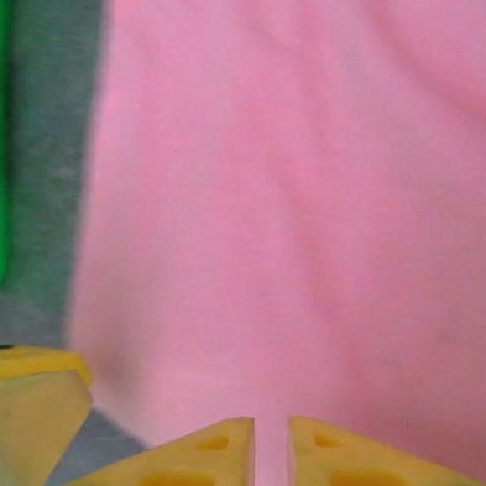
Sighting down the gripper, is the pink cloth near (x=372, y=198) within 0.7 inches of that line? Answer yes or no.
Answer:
No.
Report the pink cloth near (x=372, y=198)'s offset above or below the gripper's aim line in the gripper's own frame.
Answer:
Up by 0.9 inches.
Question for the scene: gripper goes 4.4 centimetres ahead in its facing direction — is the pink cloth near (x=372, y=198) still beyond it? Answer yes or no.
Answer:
Yes.
